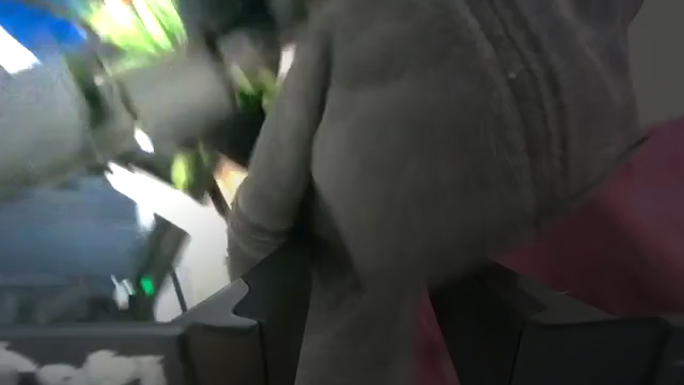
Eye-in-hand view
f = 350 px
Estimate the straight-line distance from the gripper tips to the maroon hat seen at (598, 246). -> 11.0 cm
